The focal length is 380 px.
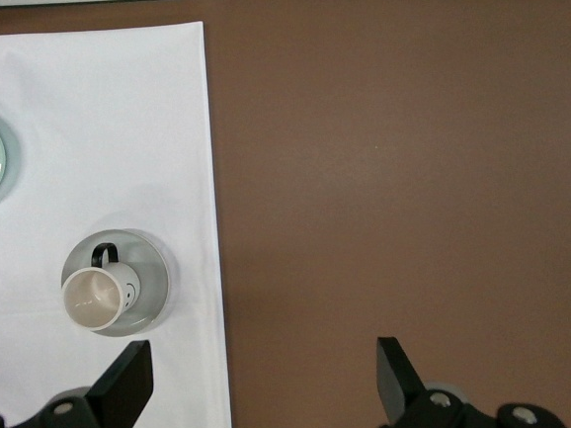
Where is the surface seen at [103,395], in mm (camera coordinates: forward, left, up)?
(115, 54, -54)

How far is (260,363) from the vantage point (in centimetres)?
67.1

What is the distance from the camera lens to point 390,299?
66.4cm

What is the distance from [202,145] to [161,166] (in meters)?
0.079

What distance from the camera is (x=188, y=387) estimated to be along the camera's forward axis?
67.5cm

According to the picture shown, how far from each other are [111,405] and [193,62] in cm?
63.4

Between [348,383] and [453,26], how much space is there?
0.647 meters

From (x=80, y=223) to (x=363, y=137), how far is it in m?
0.513

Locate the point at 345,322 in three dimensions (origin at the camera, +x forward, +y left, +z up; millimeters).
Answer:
(666, -104, -189)

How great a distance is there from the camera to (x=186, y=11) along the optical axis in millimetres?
652

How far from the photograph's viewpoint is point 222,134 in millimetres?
658

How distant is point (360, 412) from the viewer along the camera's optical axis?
672 millimetres

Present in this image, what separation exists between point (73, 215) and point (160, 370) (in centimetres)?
31.0

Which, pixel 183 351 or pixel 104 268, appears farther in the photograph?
pixel 183 351

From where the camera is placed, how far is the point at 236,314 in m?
0.669

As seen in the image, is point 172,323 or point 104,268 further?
point 172,323

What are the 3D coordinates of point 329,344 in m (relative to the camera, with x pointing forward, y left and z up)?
(0.668, -0.077, -0.227)

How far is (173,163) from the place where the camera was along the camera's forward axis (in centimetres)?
66.1

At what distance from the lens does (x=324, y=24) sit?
0.650 metres

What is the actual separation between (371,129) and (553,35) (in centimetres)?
35.7

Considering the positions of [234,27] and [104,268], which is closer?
[104,268]
